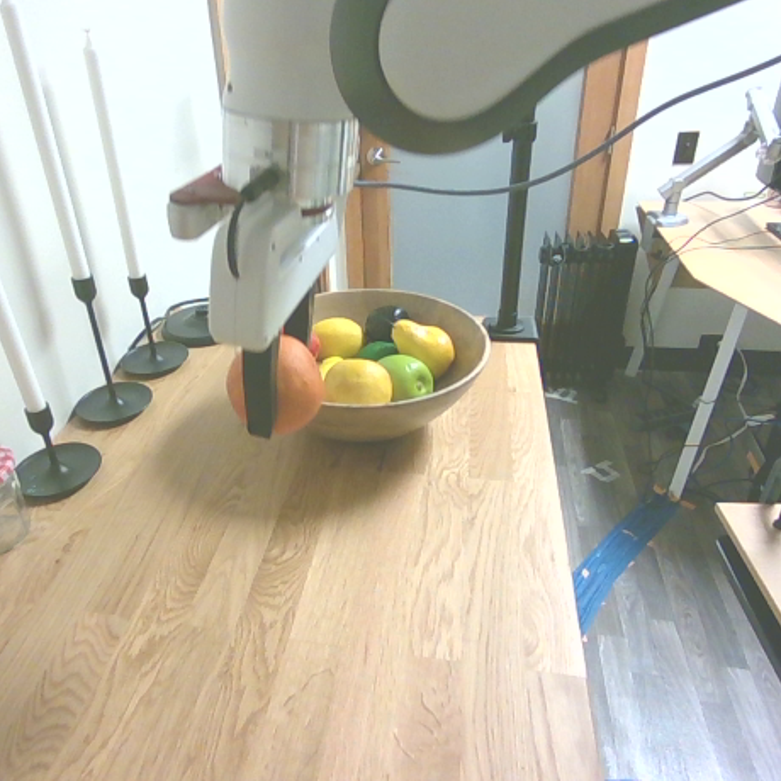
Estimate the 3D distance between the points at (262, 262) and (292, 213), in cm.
5.0
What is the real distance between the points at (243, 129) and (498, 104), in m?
0.163
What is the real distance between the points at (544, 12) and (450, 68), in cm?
4.2
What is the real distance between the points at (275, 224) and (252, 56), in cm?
9.6
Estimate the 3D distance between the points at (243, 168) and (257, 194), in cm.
4.6
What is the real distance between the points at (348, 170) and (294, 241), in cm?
5.6
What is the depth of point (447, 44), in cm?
27.5
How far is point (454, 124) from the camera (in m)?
0.297
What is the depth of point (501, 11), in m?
0.270
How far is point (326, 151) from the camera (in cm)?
39.8
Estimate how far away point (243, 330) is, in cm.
39.0
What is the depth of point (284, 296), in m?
0.419
